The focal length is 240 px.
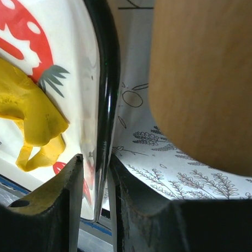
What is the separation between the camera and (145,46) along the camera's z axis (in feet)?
0.263

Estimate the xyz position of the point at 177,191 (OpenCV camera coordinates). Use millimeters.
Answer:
(31, 41, 150)

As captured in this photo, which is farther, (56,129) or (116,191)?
(56,129)

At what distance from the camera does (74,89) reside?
0.359 ft

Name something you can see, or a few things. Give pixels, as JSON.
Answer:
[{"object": "thick wooden roller", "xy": [240, 77]}]

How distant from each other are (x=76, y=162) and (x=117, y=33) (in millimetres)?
69

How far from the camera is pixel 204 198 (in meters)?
0.145

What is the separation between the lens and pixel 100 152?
0.431ft

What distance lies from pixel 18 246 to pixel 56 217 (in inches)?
0.74

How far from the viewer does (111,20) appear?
7.7cm

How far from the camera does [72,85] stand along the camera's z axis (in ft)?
0.355

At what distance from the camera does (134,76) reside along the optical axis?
0.302 feet

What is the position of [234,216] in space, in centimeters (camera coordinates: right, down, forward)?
(1.5, 1.2, 3.4)

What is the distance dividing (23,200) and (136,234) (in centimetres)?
4.0

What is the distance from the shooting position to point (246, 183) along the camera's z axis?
0.116m

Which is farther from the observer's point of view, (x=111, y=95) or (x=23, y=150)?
(x=23, y=150)

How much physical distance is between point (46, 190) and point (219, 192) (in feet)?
0.299
